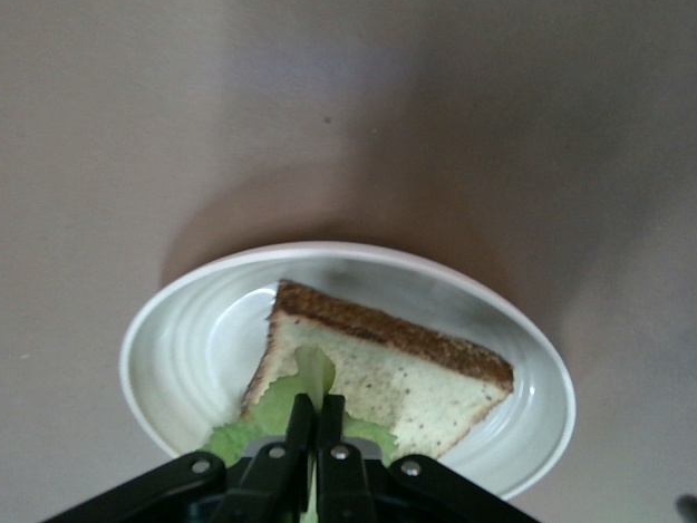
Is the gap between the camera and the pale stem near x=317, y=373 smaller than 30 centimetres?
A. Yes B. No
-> A
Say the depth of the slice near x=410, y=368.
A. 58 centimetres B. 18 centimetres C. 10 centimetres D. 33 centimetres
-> B
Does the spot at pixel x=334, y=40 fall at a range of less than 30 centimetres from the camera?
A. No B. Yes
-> B
